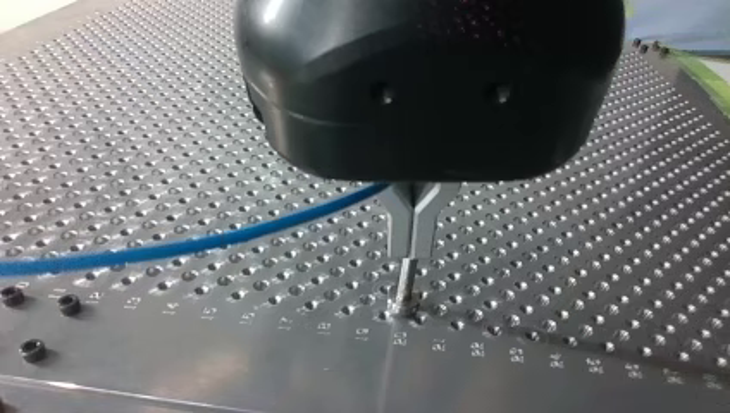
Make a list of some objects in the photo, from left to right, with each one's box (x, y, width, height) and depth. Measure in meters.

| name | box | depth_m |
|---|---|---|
| black bolt | [0, 286, 24, 22] | 0.260 |
| black bolt | [19, 339, 27, 24] | 0.240 |
| black bolt | [57, 294, 24, 23] | 0.259 |

